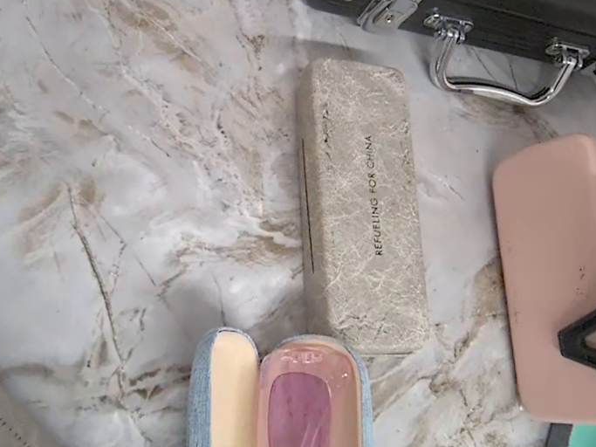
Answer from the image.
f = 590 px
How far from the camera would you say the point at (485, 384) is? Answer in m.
0.38
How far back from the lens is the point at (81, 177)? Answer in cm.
30
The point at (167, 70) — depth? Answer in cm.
34
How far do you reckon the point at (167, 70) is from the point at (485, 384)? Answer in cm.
27
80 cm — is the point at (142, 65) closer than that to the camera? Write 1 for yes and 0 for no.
1
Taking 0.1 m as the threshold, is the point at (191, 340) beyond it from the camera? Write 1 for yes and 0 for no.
1
